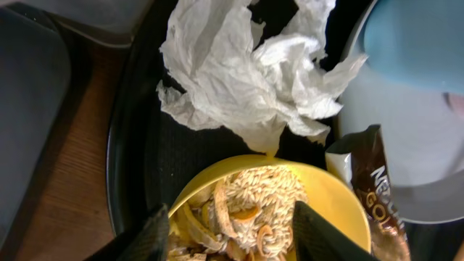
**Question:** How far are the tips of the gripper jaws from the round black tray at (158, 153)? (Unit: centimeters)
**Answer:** About 7.1cm from the round black tray.

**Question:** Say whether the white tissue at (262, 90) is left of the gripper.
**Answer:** no

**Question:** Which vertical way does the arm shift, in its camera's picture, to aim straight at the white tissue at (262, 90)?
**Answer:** Needs to go up.

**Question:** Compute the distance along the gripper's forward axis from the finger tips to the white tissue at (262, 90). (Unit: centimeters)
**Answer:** Roughly 2.8cm ahead of the tips.

